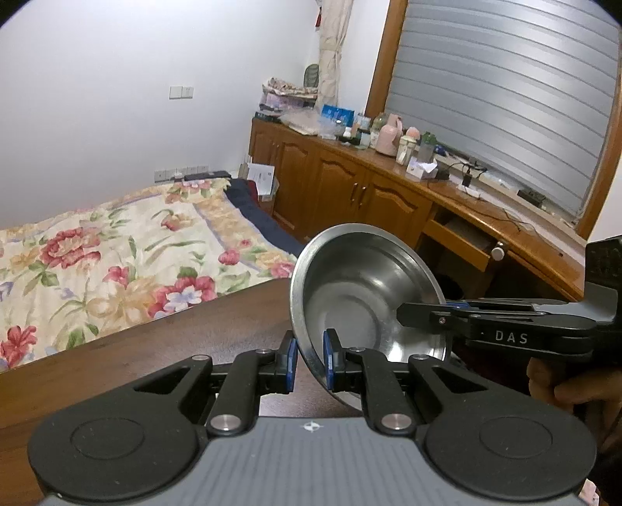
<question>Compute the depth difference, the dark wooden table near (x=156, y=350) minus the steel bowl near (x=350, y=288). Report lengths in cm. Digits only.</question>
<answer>6.8</answer>
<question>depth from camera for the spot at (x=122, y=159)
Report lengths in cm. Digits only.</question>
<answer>151.8</answer>
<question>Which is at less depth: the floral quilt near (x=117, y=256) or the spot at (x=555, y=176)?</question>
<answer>floral quilt near (x=117, y=256)</answer>
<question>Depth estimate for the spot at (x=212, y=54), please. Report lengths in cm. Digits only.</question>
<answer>146.2</answer>
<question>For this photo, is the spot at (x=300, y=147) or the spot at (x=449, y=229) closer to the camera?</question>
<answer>spot at (x=449, y=229)</answer>
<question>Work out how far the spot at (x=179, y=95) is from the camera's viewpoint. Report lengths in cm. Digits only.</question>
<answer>151.7</answer>
